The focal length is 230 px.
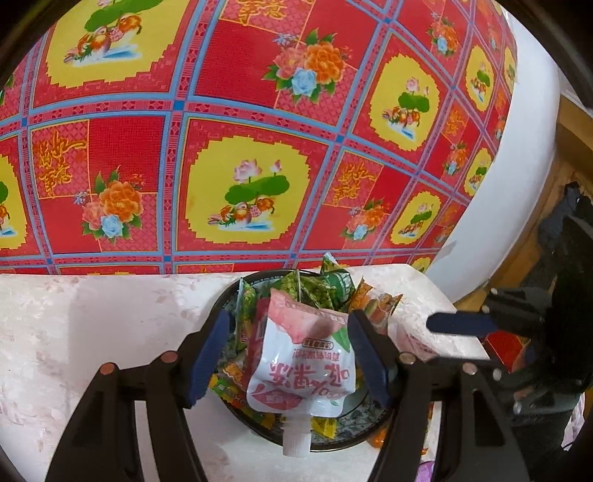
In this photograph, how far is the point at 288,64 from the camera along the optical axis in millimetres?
131

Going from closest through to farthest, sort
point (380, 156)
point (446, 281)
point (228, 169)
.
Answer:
point (228, 169)
point (380, 156)
point (446, 281)

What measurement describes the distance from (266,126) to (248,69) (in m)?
0.051

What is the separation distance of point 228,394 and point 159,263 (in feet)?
0.504

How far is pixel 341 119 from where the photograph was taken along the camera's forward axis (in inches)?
7.14

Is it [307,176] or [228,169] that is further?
[307,176]

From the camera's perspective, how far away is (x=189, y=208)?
186 mm

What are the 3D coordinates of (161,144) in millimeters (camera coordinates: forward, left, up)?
(139, 95, 82)

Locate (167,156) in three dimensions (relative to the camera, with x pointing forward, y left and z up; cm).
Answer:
(14.7, 9.3, 7.5)

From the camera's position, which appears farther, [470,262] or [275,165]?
[470,262]

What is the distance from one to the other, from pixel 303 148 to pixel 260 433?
220mm

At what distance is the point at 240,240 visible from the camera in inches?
9.13

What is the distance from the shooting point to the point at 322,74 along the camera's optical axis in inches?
5.70

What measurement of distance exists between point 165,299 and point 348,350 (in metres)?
0.154

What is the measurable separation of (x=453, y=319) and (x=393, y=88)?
0.219m

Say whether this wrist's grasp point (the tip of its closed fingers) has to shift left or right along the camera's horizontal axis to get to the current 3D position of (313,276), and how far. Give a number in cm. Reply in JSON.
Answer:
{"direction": "right", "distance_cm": 2.4}

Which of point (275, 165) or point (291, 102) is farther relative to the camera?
point (275, 165)

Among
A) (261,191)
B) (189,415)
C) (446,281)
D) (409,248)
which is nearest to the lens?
(189,415)

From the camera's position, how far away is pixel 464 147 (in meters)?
0.262

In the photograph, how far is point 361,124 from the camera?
0.190 m

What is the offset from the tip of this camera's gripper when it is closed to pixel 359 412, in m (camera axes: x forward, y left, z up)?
(0.006, -0.056, -0.087)

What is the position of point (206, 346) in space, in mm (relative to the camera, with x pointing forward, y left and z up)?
(86, 34, -39)

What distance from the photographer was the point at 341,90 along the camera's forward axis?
16.1 centimetres

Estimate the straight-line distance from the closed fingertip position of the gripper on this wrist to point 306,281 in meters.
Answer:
0.070

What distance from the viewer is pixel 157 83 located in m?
0.106

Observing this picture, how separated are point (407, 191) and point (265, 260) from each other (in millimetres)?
218

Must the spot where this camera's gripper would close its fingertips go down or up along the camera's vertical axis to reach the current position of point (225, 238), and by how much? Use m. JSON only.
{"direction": "up", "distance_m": 0.049}
